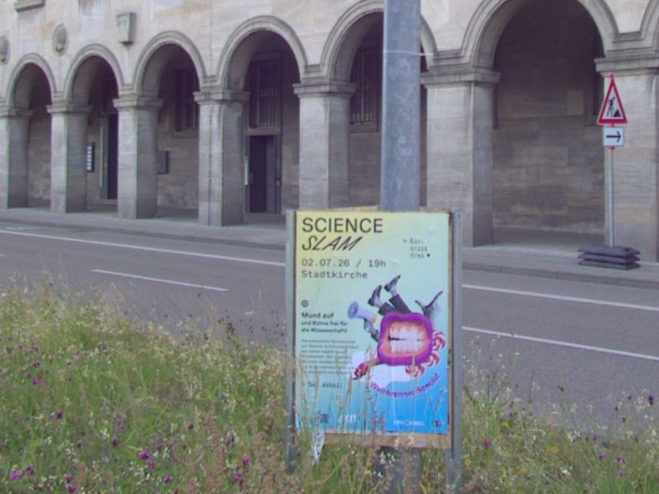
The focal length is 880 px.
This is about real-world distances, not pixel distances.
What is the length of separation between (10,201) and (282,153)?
1019 cm

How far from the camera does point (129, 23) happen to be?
78.2 ft

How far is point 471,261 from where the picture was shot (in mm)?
15079

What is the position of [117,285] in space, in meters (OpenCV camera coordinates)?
(-2.82, 0.48, 11.98)

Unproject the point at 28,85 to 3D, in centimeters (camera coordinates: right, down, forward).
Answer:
(-999, -522, 2906)

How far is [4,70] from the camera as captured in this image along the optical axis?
95.5 ft

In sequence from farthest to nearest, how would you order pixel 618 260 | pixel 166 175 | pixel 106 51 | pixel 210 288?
1. pixel 166 175
2. pixel 106 51
3. pixel 618 260
4. pixel 210 288

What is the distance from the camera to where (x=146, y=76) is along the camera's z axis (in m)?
23.9

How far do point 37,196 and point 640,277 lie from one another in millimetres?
27062

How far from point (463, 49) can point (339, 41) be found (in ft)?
11.0

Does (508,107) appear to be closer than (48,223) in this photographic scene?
Yes

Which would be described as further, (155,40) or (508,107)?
(155,40)

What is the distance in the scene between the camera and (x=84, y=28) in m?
25.6

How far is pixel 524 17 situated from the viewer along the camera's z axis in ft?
63.7

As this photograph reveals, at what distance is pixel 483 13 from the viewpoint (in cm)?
1612

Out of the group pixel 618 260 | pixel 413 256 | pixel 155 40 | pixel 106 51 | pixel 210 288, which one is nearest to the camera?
pixel 210 288

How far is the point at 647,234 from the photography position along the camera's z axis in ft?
47.2

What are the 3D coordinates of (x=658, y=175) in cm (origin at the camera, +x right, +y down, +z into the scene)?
(537, -112, 1419)

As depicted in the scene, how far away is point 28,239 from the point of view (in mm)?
20553

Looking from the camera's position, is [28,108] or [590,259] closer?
[590,259]

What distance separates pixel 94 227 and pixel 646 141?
1442 centimetres

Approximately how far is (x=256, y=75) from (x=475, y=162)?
11.0 meters

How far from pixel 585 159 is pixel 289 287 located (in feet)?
30.3
